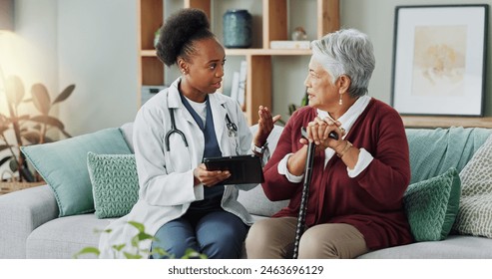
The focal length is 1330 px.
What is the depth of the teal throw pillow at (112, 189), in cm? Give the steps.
Edge pixels: (112, 154), (112, 218)
True span ≈ 25.3 cm
Span in pixels = 218 − 154 = 64 px
Depth = focal length × true span ÷ span in pixels = 1330 × 25.3 ÷ 64 = 525.8 cm
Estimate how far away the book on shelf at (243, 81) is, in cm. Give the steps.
Edge pixels: (244, 60), (241, 106)
True span ≈ 28.2 cm
Span in pixels = √((244 − 241)² + (106 − 60)²) = 46 px
Depth = focal length × true span ÷ span in pixels = 1330 × 28.2 ÷ 46 = 815.3 cm
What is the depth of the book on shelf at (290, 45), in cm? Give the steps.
Edge pixels: (269, 44), (310, 44)
True span ≈ 22.8 cm
Span in pixels = 310 − 269 = 41 px
Depth = focal length × true span ÷ span in pixels = 1330 × 22.8 ÷ 41 = 739.6 cm
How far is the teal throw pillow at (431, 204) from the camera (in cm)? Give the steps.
Edge pixels: (432, 177), (432, 241)
True span ≈ 21.2 cm
Span in pixels = 241 − 177 = 64 px
Depth = focal length × true span ÷ span in pixels = 1330 × 21.2 ÷ 64 = 440.6 cm
